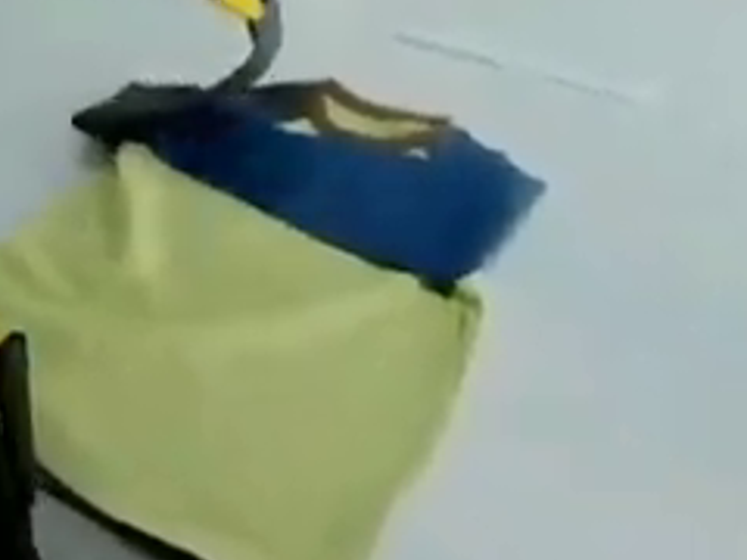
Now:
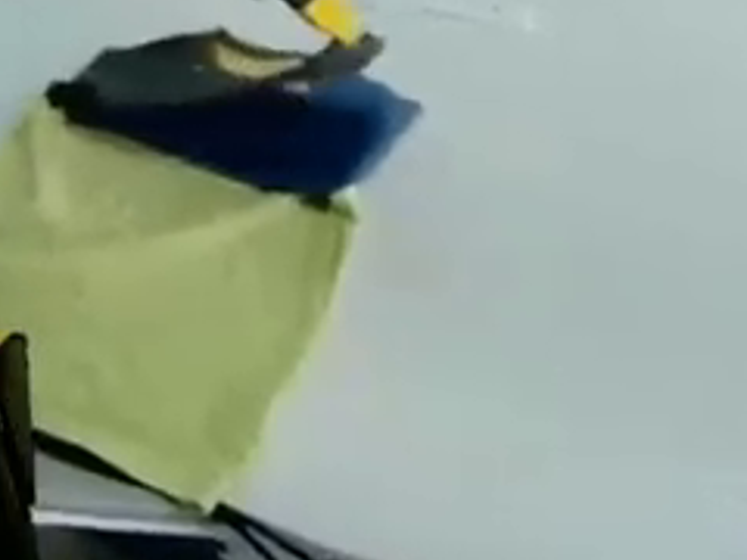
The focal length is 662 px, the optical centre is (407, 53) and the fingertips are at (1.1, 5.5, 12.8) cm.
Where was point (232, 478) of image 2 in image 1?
out of view
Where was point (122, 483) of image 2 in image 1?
out of view
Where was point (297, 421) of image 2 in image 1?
[418, 529]
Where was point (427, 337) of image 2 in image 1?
[556, 443]
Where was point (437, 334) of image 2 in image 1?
[565, 440]
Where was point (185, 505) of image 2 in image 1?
out of view
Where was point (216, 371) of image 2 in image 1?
[331, 472]
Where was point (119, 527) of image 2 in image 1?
out of view
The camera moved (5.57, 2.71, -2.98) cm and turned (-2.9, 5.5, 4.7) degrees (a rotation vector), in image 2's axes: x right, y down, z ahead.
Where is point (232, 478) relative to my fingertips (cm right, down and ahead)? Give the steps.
In image 1: out of view, so can't triangulate
Estimated depth ≈ 26.8 cm
Right of the camera ≈ -8.6 cm
Down from the camera ≈ 20.9 cm
Offset = (right, down, depth) - fingertips = (-8.6, 20.9, 26.8) - (1.1, 5.5, 12.8) = (-9.7, 15.4, 14.0) cm
Between the fingers? no
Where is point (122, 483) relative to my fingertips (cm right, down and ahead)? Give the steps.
In image 1: out of view, so can't triangulate
Estimated depth ≈ 25.5 cm
Right of the camera ≈ -14.1 cm
Down from the camera ≈ 21.5 cm
Offset = (right, down, depth) - fingertips = (-14.1, 21.5, 25.5) - (1.1, 5.5, 12.8) = (-15.2, 16.0, 12.7) cm
Between the fingers? no
